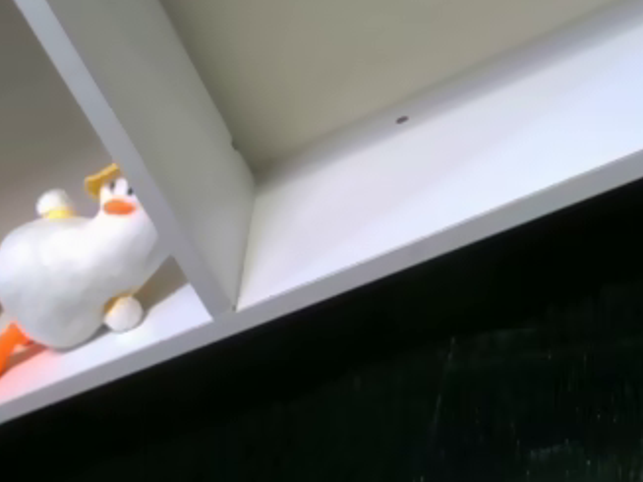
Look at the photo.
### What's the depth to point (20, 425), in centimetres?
49.7 cm

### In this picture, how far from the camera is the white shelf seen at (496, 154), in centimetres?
34.8 cm

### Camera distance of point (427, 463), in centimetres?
30.8 cm

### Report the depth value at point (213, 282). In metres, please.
0.316 m

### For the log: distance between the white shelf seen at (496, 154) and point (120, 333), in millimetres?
223 mm

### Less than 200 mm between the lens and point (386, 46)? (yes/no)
no

